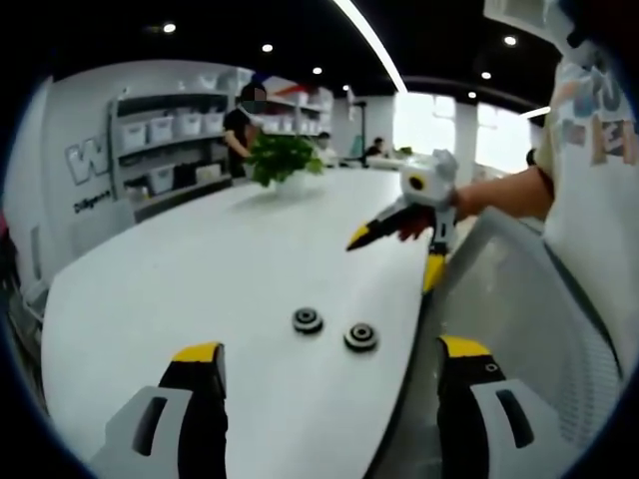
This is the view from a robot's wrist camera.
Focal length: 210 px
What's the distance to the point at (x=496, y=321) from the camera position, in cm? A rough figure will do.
Close to 17 cm.
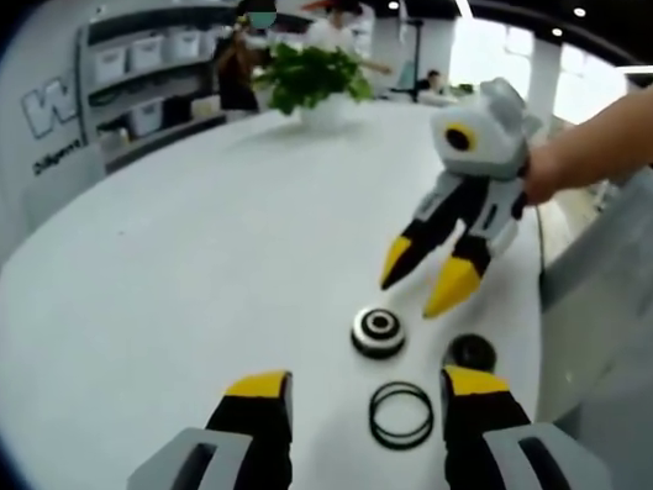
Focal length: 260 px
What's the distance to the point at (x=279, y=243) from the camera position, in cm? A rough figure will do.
Close to 31 cm.
